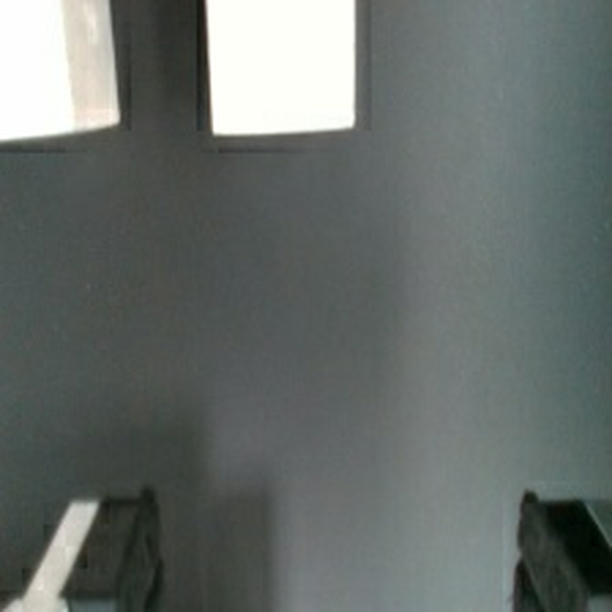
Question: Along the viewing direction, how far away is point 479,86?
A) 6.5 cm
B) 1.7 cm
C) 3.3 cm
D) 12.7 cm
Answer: D) 12.7 cm

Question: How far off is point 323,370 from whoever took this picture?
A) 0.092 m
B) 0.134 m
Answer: B) 0.134 m

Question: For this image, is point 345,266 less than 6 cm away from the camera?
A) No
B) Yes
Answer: A) No

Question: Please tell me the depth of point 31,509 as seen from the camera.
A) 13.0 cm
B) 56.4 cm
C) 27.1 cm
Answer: A) 13.0 cm

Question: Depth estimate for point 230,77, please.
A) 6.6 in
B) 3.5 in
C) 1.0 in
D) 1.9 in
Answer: B) 3.5 in

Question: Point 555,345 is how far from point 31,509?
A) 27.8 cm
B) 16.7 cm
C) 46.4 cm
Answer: B) 16.7 cm

